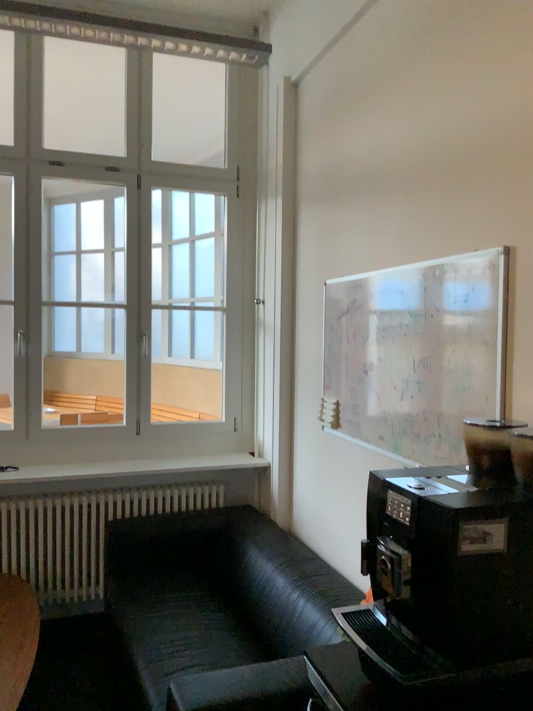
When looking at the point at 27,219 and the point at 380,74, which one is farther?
the point at 27,219

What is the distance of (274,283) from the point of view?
325 centimetres

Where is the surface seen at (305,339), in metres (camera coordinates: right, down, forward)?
(0.21, -0.05, 3.04)

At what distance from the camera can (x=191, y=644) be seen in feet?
7.58

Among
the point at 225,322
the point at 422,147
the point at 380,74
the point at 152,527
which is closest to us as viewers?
the point at 422,147

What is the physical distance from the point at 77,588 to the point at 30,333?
1.47 meters

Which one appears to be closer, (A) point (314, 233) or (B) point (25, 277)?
(A) point (314, 233)

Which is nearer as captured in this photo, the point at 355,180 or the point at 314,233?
the point at 355,180

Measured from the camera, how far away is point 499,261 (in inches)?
64.1

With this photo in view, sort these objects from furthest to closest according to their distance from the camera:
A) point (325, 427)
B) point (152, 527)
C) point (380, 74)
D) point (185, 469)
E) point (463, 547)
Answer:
1. point (185, 469)
2. point (152, 527)
3. point (325, 427)
4. point (380, 74)
5. point (463, 547)

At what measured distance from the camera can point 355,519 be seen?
2389 millimetres

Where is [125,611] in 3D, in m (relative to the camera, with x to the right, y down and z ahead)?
(-0.62, 1.17, 2.62)

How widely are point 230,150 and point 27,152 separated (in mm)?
1221

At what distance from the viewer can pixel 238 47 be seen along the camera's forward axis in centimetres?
239

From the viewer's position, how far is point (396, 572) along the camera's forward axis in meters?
1.29

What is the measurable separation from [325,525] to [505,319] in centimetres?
151

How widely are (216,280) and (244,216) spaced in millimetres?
448

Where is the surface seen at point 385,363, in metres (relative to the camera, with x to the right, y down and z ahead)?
(0.45, 0.06, 2.21)

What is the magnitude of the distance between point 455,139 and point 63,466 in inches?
102

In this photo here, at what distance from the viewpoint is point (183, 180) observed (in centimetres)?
368

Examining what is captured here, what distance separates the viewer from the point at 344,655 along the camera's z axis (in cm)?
184

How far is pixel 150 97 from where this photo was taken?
3.58 metres

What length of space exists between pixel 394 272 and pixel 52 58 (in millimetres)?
3109
